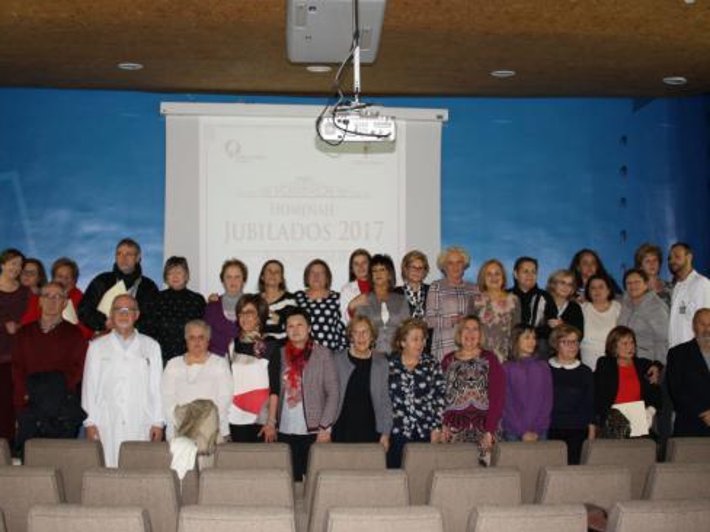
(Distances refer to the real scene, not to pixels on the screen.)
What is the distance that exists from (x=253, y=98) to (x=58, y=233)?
7.99 feet

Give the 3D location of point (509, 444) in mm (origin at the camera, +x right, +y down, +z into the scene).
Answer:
(759, 875, 4310)

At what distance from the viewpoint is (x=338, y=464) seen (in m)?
4.06

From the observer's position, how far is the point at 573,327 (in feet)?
18.9

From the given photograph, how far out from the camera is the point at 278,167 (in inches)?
342

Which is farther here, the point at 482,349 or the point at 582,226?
the point at 582,226

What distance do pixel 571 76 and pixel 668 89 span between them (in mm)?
1288

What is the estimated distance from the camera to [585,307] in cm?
669

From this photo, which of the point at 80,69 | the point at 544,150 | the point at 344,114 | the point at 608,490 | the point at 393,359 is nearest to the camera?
the point at 608,490

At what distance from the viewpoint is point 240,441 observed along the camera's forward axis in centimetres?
560

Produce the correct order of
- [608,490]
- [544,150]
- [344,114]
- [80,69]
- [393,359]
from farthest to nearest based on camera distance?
[544,150], [80,69], [393,359], [344,114], [608,490]

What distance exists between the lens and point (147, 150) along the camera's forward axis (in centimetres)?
878

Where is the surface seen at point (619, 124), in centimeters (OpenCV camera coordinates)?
(282, -152, 948)

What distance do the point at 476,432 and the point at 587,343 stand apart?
154cm

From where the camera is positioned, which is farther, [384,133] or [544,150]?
[544,150]

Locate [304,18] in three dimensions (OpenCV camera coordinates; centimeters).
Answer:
(-30, -149, 523)

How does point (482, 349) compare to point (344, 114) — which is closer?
point (344, 114)

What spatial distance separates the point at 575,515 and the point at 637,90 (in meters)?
6.92

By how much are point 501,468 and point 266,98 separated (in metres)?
6.31

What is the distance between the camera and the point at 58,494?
3459 mm

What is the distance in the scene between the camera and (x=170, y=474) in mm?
3443

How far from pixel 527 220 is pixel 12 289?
539 cm

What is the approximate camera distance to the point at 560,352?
5.70 meters
